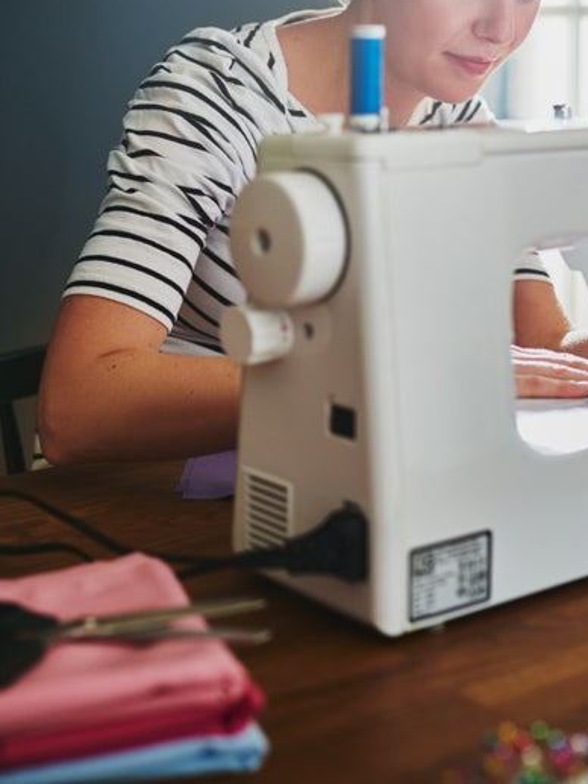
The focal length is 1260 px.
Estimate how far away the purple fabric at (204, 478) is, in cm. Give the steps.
Edge pixels: (180, 477), (236, 477)
Real size ≈ 5.5 cm
Size in the image = 236 - 180 = 56 px
Distance from the camera = focal length * real size / size in the image = 1260 * 5.5 / 56 = 123.8 cm
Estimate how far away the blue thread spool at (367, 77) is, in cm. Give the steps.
Edge pixels: (367, 24), (367, 131)
Real size ≈ 7.9 cm
Size in the image = 131 - 24 = 107 px
Distance from the camera = focal length * real size / size in the image = 1260 * 7.9 / 107 = 93.0 cm
